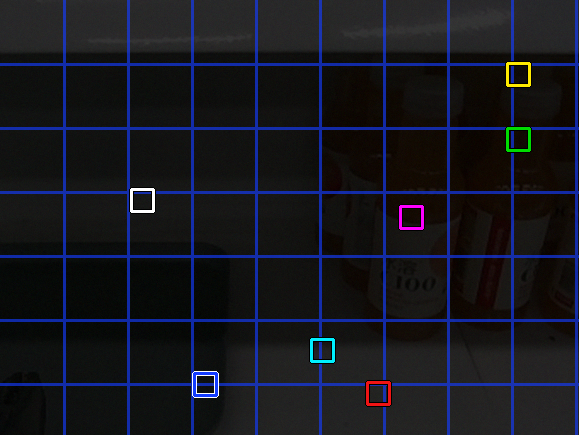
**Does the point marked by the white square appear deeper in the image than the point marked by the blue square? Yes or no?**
Yes

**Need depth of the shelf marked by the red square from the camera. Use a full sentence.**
The picture puts the shelf marked by the red square at a depth of 48.0 centimeters.

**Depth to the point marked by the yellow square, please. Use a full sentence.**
The depth of the point marked by the yellow square is 52.1 centimeters.

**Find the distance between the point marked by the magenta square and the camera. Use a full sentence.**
The point marked by the magenta square appears at a camera distance of 49.6 centimeters.

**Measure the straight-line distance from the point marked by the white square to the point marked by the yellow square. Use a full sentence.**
The point marked by the white square and the point marked by the yellow square sit about 36.3 centimeters from each other.

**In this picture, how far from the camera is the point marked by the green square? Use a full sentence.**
The depth of the point marked by the green square is 48.6 centimeters.

